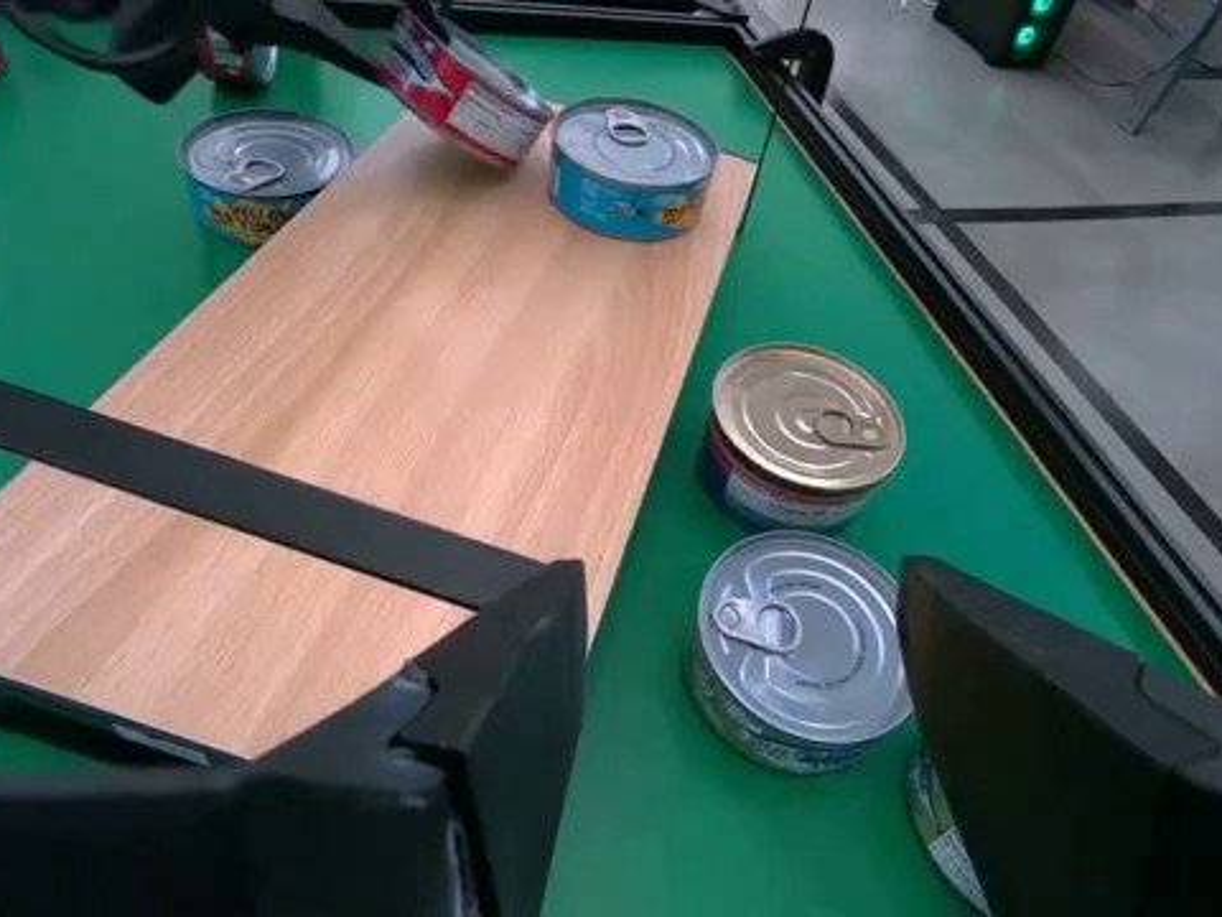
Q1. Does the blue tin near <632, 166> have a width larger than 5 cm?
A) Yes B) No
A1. A

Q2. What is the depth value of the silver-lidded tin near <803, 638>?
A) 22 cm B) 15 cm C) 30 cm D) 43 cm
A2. C

